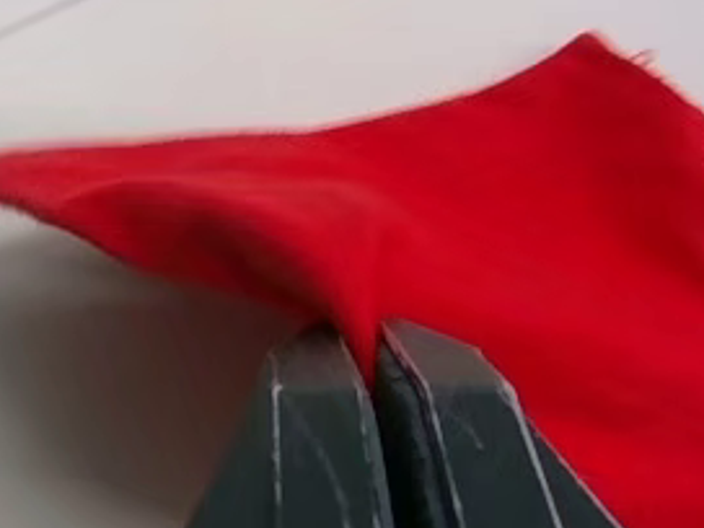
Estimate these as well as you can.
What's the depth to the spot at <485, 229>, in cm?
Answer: 14.2 cm
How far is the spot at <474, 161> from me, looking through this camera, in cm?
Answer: 15.0 cm
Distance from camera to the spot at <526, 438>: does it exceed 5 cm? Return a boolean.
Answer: true
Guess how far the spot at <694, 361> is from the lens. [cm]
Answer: 13.4 cm
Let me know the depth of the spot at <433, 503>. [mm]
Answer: 66 mm
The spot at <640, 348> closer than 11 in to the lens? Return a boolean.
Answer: true
